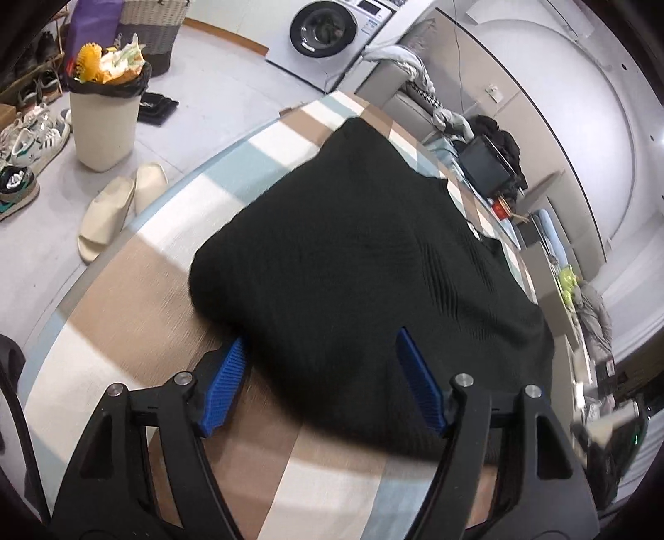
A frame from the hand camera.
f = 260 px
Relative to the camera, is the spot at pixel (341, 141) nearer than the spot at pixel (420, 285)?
No

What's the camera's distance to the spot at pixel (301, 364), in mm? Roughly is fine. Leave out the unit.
133

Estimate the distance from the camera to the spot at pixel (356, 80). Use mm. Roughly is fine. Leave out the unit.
1639

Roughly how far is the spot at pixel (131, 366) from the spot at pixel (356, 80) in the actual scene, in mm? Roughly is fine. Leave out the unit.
2164

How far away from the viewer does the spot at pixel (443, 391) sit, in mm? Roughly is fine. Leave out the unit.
72

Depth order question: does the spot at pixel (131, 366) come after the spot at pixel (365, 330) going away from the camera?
No

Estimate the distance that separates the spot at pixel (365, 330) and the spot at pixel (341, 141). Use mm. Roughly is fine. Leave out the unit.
241

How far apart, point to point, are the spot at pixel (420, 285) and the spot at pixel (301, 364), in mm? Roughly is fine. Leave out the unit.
153

